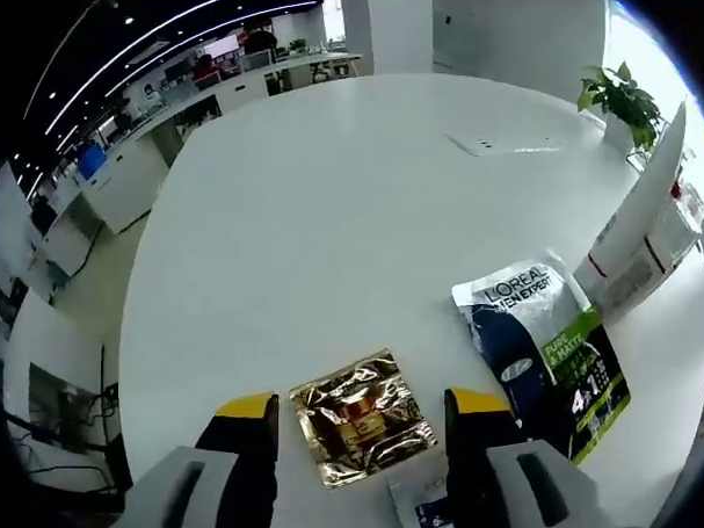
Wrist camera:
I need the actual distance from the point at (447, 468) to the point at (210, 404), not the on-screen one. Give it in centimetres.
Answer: Roughly 15.0 centimetres.
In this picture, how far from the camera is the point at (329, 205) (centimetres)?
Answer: 21.9 centimetres or so.
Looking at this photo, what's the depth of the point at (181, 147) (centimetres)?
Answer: Depth: 207.9 centimetres.
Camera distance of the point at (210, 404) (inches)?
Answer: That's 4.8 inches.
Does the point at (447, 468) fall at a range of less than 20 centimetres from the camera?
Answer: yes
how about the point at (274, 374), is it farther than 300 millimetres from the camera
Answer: no
